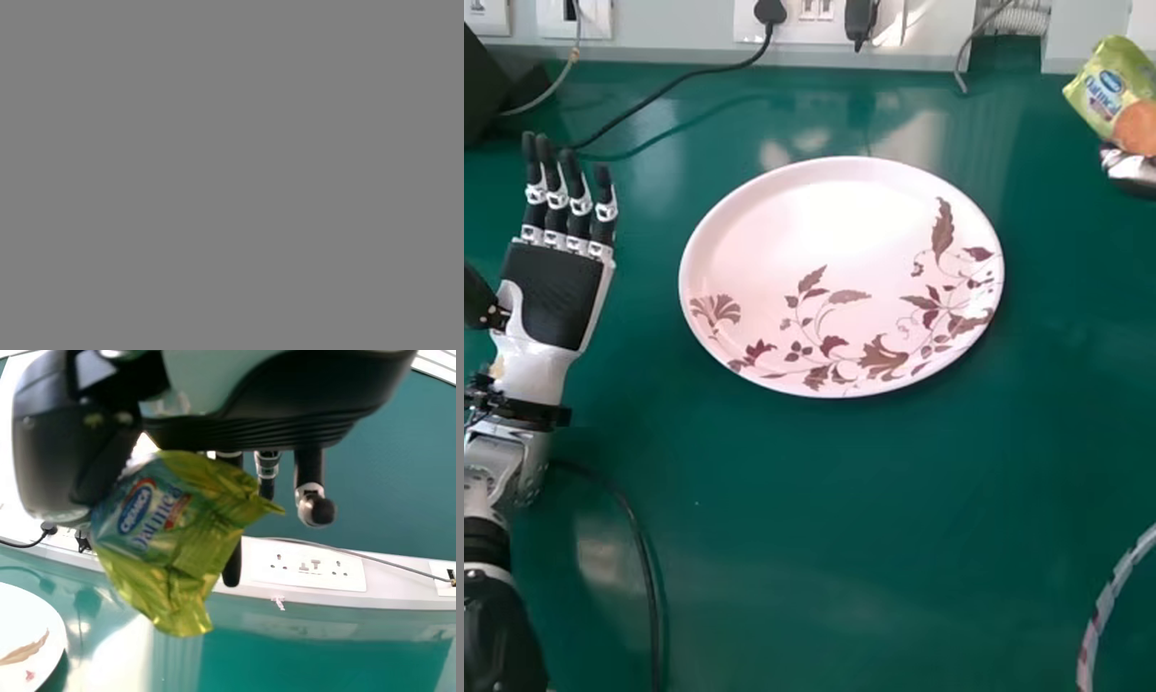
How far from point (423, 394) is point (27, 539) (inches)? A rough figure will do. approximately 37 inches
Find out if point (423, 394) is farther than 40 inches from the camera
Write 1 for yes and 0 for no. 0
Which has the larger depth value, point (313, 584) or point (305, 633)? point (313, 584)
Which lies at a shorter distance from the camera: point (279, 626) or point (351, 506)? point (279, 626)
